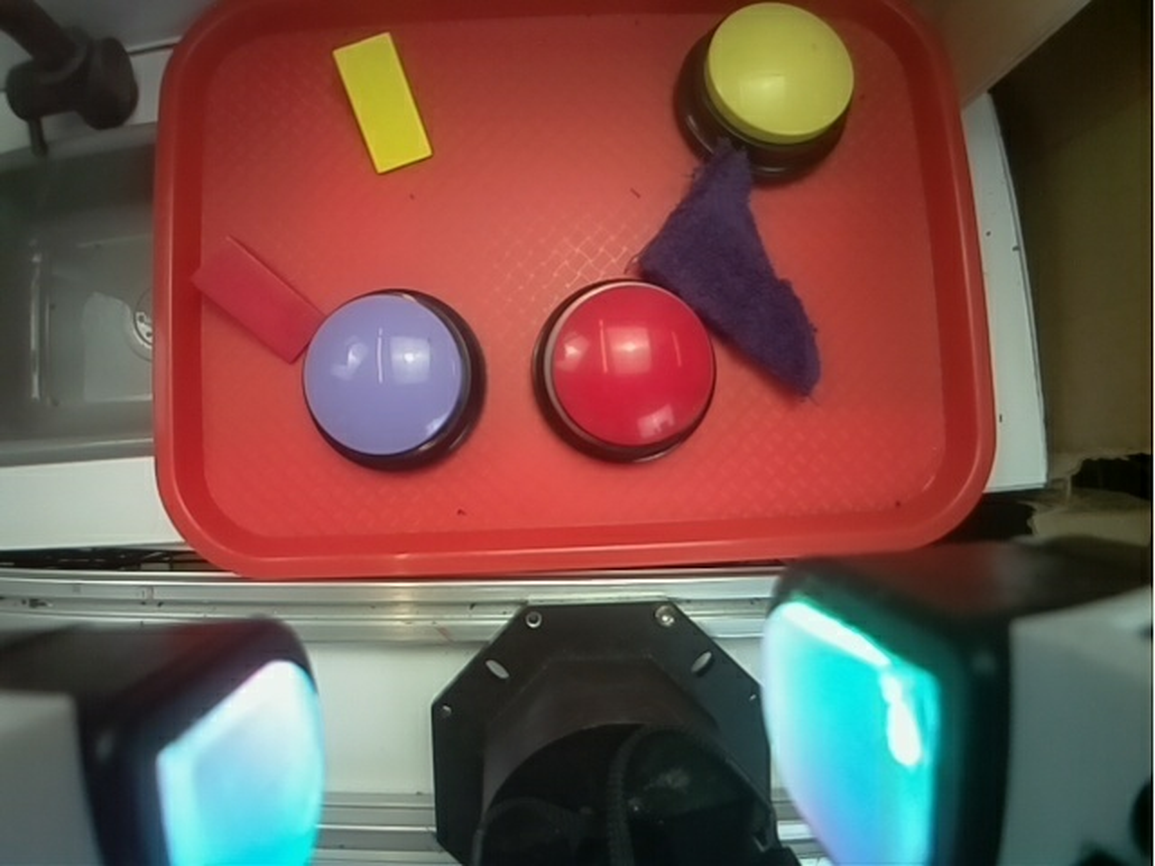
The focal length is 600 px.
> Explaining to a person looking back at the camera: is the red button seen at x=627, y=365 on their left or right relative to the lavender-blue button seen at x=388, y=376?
Left.
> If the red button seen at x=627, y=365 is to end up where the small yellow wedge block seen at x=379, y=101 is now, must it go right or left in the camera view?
Left.
